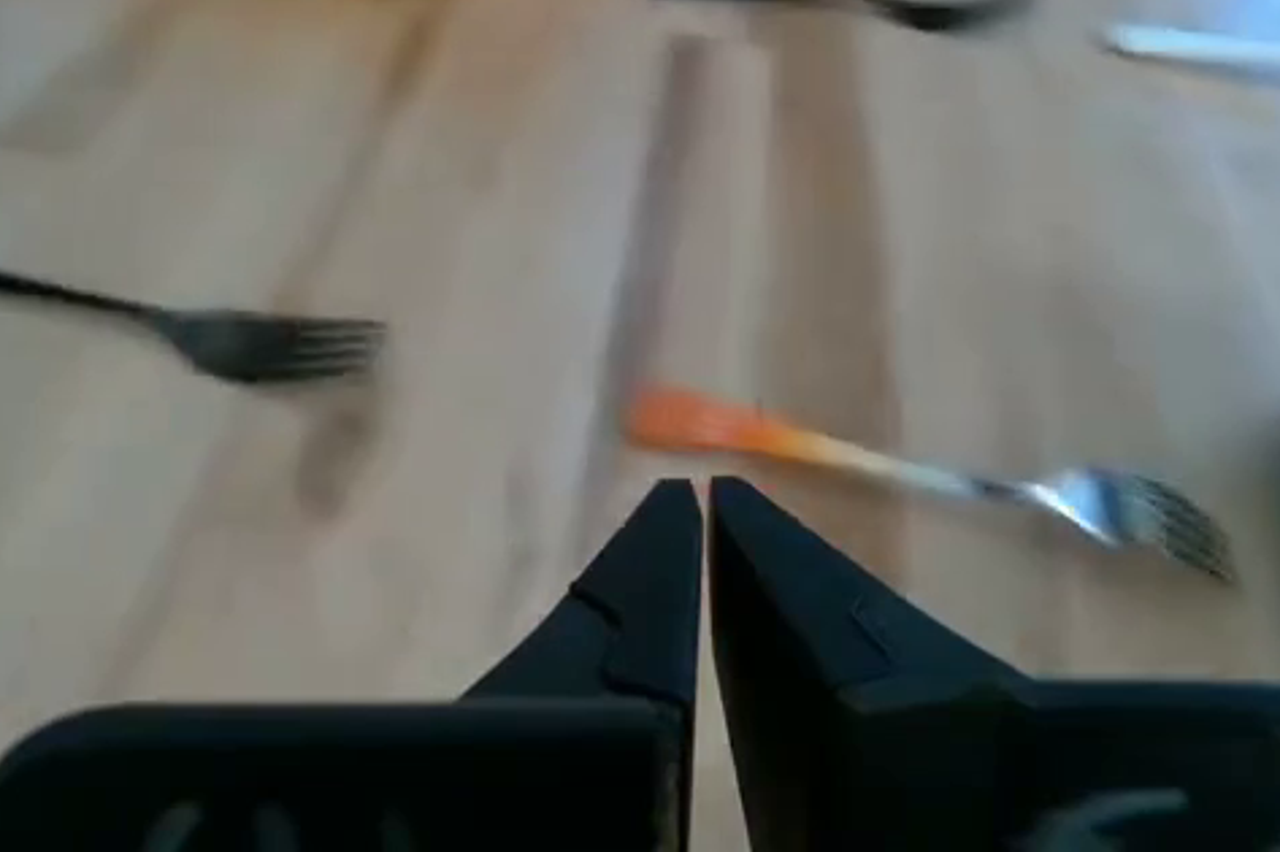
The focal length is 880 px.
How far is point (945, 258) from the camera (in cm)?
30.2
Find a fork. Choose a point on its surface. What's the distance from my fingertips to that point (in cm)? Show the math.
Where the fingertips would meet: pixel (704, 517), depth ≈ 10.9 cm
Fork: pixel (1129, 512), depth ≈ 24.6 cm
Forward = object depth - fingertip depth = 24.6 - 10.9 = 13.7 cm
Right of the fingertips ≈ 13.3 cm
Down from the fingertips ≈ 2.2 cm
Straight-line distance = √(forward² + right² + down²) = √(13.7² + 13.3² + 2.2²) = 19.2 cm
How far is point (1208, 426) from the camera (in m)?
0.269
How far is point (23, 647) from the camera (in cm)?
19.5
